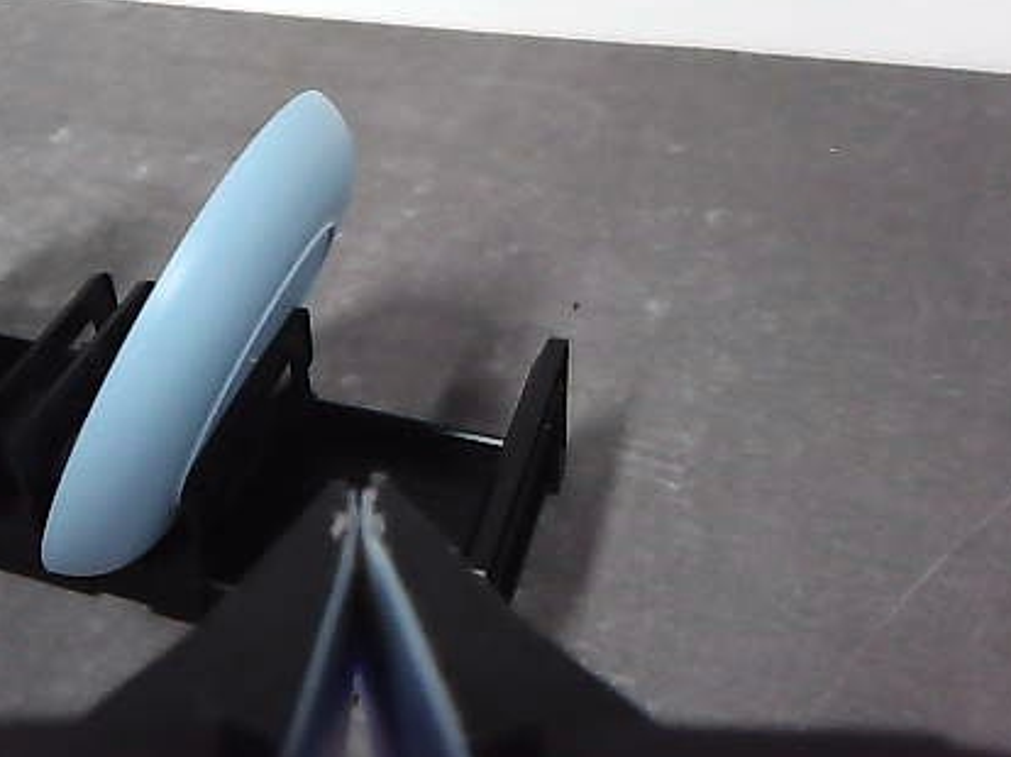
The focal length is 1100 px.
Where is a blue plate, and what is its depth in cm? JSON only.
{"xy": [247, 262], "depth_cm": 32.9}
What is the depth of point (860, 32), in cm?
72.1
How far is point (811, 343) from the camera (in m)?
0.523
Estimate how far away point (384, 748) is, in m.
0.109
